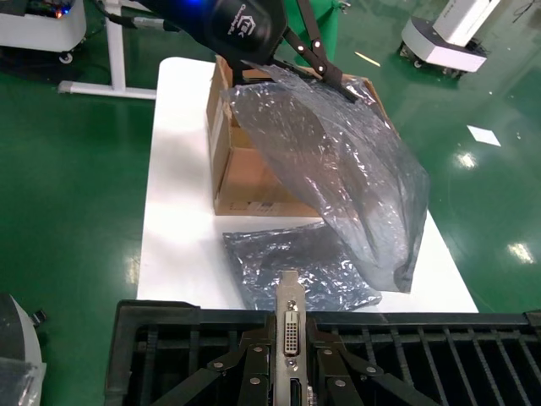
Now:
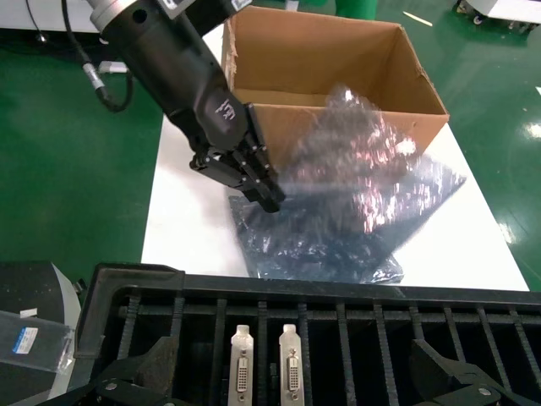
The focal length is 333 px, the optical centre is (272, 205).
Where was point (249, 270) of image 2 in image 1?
[246, 301]
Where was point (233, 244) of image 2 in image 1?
[227, 277]
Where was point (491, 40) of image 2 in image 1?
[429, 81]
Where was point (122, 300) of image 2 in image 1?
[139, 336]
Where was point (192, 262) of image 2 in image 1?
[186, 294]
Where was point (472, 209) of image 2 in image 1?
[428, 239]
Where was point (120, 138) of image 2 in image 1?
[81, 161]
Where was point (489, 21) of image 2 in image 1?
[427, 66]
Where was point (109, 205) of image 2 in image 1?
[69, 231]
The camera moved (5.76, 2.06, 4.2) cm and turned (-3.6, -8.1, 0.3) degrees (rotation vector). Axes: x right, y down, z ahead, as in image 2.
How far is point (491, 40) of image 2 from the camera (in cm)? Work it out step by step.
Match in image 1: (429, 81)
Lens distortion: small
Corrected for the turn = (429, 81) rotated by (3.6, 8.1, -0.3) degrees = (496, 44)
Shift in x = 496 - 491 = 5 px, too small to triangulate
Depth by eye ~ 257.4 cm
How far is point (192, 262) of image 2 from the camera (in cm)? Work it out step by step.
Match in image 1: (186, 294)
Lens distortion: small
Corrected for the turn = (186, 294) rotated by (3.6, 8.1, -0.3) degrees = (236, 270)
Shift in x = 236 - 192 = 44 px
Pixels from centre = 236 - 272 = -36 px
Depth = (focal length * move right - pixels from centre * move ahead) / shift = (333 * 5.76 - (-36) * 4.2) / 44 = (1918.08 - (-151.2)) / 44 = 2069.28 / 44 = 47.0 cm
